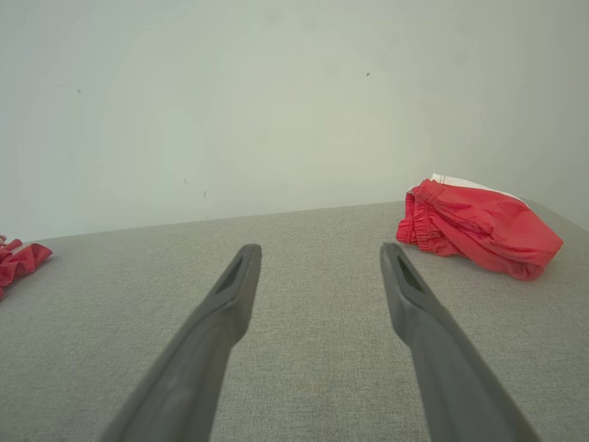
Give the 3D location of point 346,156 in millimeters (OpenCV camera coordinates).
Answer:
(107, -133, 630)

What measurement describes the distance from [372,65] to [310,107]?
13.7cm

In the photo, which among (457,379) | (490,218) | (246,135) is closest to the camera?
(457,379)

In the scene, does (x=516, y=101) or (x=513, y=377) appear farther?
(x=516, y=101)

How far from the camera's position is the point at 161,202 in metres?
0.71

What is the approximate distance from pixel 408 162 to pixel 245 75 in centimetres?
36.0

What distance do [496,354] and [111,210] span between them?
778mm

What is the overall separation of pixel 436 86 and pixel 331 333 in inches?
20.56

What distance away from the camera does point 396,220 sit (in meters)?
0.46

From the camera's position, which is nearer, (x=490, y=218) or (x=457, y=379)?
(x=457, y=379)

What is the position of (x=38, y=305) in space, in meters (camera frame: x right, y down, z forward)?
(-0.338, 0.112, 0.423)

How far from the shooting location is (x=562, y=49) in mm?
511

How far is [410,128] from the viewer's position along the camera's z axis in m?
0.59

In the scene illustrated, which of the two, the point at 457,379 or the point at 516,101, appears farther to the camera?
the point at 516,101

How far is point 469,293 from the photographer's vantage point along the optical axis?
268mm

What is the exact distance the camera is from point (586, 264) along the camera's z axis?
272mm

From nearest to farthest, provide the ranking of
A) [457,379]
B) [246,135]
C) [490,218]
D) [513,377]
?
1. [457,379]
2. [513,377]
3. [490,218]
4. [246,135]

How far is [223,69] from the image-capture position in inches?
23.77

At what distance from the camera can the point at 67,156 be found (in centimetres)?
69.9

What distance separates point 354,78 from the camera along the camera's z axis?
580 millimetres

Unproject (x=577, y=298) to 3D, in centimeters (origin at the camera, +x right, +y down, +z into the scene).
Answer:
(25.1, 6.8, 23.4)

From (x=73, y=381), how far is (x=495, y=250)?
412mm
